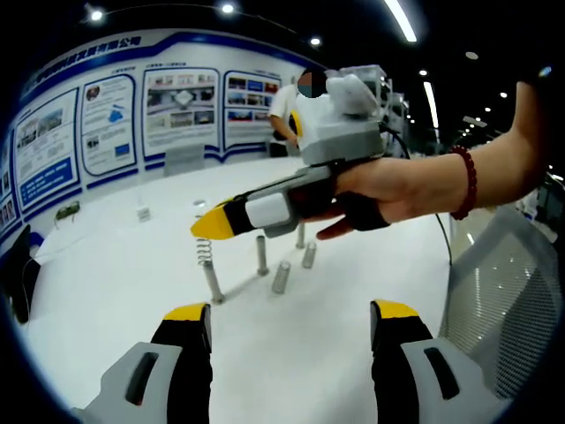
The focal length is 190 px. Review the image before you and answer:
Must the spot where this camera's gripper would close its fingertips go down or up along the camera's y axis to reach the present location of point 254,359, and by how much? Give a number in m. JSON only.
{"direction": "down", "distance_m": 0.077}

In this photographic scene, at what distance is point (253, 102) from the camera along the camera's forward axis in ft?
7.335

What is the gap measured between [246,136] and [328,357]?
8.621 feet

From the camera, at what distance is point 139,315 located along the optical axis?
6.15 inches

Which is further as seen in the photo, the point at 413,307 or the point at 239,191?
the point at 239,191

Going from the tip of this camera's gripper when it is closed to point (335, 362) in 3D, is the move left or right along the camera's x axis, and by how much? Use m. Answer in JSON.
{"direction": "right", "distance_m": 0.043}

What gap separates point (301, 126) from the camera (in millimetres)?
142

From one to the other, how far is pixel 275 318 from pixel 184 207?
0.432 meters

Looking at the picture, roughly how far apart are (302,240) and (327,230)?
0.134 m

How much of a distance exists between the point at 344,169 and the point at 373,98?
66 mm

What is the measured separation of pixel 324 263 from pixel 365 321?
0.378ft

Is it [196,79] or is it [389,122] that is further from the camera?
[389,122]

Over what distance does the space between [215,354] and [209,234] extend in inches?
4.77

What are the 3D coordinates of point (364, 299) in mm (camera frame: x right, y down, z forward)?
(98, 105, 208)

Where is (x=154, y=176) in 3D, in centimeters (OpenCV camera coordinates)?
(-150.1, -45.6, 169.1)

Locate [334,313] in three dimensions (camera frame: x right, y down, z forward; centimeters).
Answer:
(5.5, 11.2, 19.2)

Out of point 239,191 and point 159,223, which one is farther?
point 239,191

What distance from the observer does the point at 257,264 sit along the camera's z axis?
27.5 cm

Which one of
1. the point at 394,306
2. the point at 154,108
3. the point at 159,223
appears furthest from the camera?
the point at 154,108

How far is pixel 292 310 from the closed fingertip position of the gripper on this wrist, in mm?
97

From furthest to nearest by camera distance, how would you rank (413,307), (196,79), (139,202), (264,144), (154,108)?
(264,144) → (196,79) → (154,108) → (139,202) → (413,307)

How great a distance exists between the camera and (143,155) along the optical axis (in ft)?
4.970

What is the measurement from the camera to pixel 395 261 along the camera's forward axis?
27.3 centimetres

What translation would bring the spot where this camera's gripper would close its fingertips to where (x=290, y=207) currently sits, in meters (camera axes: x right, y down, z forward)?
(-0.002, -0.065, 0.013)

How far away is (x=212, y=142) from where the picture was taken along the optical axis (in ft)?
6.793

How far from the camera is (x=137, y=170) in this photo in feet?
4.978

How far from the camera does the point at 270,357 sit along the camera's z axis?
0.142 m
